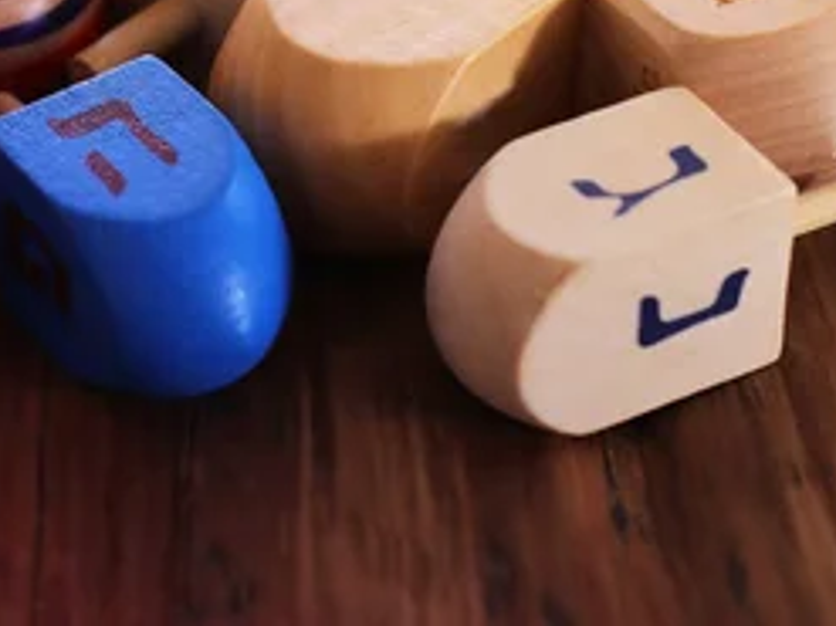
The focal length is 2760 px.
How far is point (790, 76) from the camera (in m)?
0.315
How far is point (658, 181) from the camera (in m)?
0.299
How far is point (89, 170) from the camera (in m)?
0.304
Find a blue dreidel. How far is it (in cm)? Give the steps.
Position in the image: (137, 235)
Opposite edges: (49, 96), (231, 380)
Apparent size = √((231 − 49)² + (380 − 96)²) = 337 px
Physical size ≈ 3.7 cm
Distance = focal length × physical size ÷ apparent size = 2760 × 3.7 ÷ 337 = 30.3 cm
